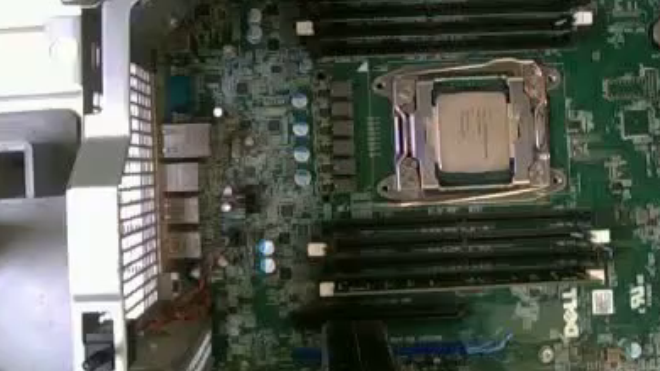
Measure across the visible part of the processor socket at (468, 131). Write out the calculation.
Physical size ≈ 8.2 cm
Edges: (395, 136), (547, 126)
Apparent size = √((547 − 395)² + (136 − 126)²) = 152 px
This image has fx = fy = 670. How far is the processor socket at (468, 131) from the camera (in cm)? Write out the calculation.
Distance = focal length × physical size ÷ apparent size = 670 × 8.2 ÷ 152 = 36.1 cm
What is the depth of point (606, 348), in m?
0.355
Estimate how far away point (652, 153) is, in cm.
35.8
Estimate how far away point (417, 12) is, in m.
0.364
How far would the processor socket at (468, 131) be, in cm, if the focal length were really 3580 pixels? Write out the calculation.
Distance = focal length × physical size ÷ apparent size = 3580 × 8.2 ÷ 152 = 193.1 cm
